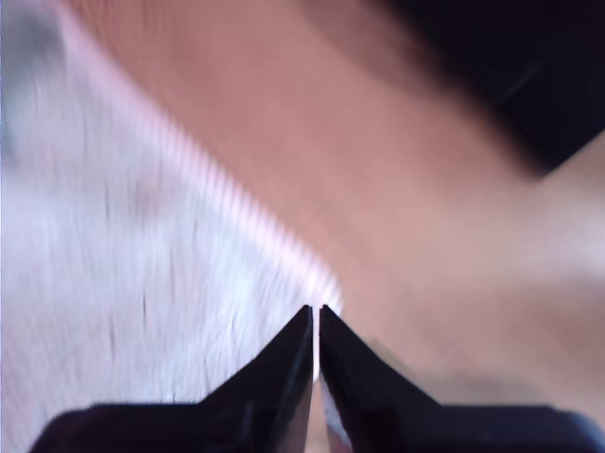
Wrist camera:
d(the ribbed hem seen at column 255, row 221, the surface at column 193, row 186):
3.7 centimetres.
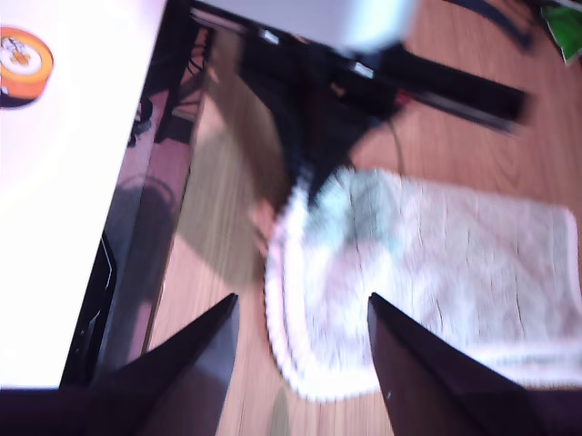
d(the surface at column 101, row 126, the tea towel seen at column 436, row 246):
22.2 centimetres.
